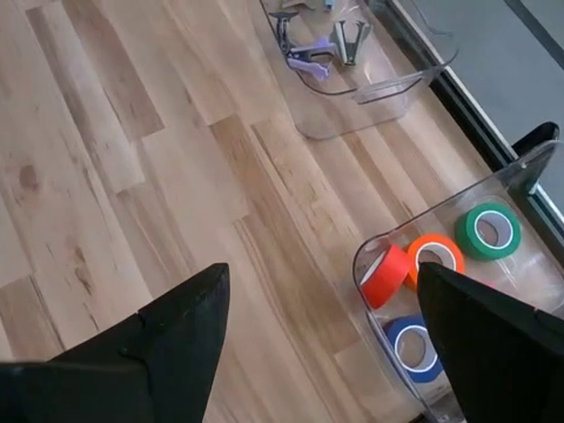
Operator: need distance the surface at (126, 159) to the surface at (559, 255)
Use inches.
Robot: 19.5 in
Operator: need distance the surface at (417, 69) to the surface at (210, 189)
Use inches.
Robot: 12.1 in
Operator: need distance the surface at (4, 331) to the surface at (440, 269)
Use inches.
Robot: 16.4 in
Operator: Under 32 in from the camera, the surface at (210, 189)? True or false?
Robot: true
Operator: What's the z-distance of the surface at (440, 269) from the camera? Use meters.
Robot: 0.098 m
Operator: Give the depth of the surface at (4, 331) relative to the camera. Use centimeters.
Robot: 36.4 cm
